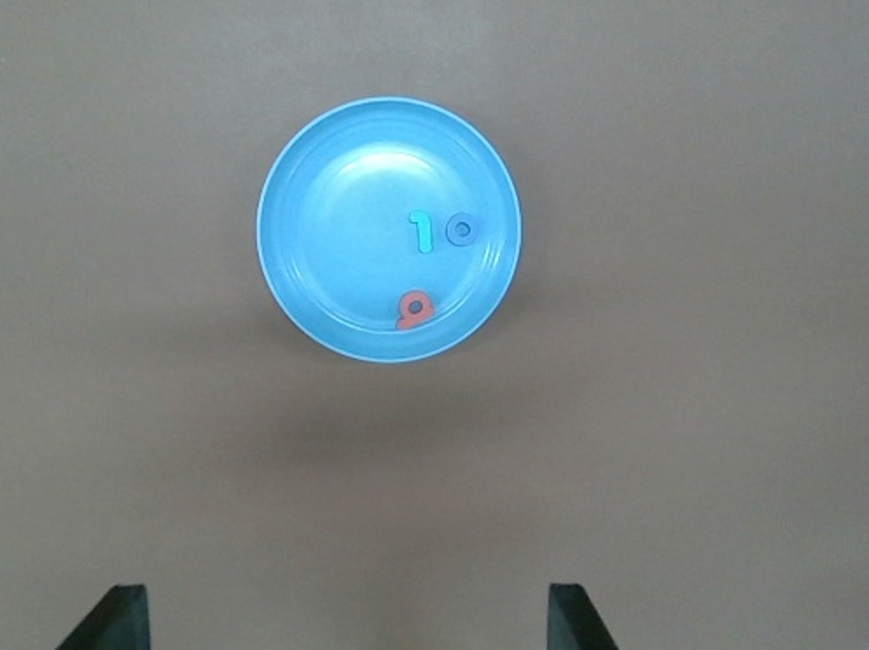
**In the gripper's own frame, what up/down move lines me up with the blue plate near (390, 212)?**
Shift 0.131 meters up.

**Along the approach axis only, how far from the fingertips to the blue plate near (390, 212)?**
It's 0.371 meters.

